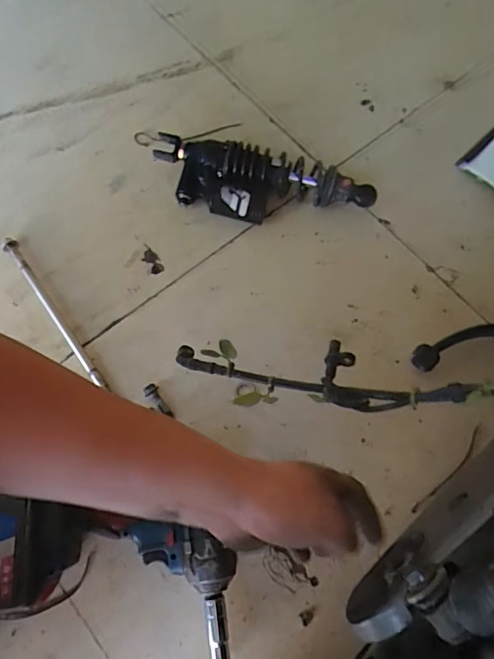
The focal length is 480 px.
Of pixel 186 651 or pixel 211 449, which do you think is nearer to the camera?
pixel 211 449

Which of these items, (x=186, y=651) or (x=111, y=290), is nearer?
(x=186, y=651)

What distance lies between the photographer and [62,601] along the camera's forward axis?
50.5 cm

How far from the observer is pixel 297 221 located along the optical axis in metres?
0.678

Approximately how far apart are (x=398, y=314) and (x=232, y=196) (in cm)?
27.2

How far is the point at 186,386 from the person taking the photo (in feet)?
1.961

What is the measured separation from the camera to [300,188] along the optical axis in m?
0.681

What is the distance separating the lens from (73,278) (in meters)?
0.643

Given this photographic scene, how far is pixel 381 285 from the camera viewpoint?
652mm

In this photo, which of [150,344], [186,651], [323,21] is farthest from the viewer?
[323,21]

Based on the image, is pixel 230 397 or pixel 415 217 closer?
pixel 230 397

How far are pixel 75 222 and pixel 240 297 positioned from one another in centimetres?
25.7

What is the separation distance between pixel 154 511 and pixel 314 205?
487mm

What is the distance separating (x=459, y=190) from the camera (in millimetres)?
712

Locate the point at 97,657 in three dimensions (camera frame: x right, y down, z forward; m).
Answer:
(-0.153, 0.336, 0.494)

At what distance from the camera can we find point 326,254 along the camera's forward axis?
26.33 inches

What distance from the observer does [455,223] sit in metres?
0.690

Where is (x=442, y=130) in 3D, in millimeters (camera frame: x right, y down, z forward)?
(300, -306, 741)

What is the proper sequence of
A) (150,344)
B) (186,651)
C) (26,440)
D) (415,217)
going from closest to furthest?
(26,440) < (186,651) < (150,344) < (415,217)

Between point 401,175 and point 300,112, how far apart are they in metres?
0.190

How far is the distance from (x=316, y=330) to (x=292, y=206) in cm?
18.9

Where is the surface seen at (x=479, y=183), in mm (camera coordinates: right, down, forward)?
(343, -215, 710)

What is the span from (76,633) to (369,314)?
49.6cm
